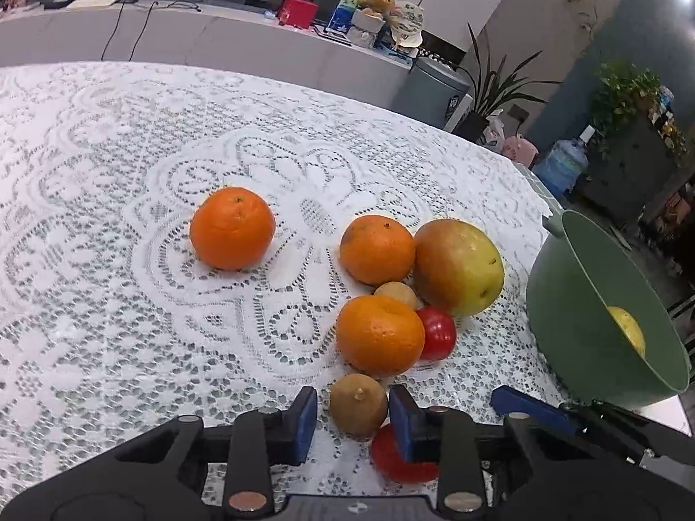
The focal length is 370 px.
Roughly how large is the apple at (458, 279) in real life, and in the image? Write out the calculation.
True size ≈ 6.1 cm
Opposite edges: (457, 315), (460, 220)
Size in pixels = √((460 - 457)² + (315 - 220)²) = 95 px
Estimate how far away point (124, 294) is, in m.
0.160
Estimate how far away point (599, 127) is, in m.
1.982
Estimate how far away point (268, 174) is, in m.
0.268
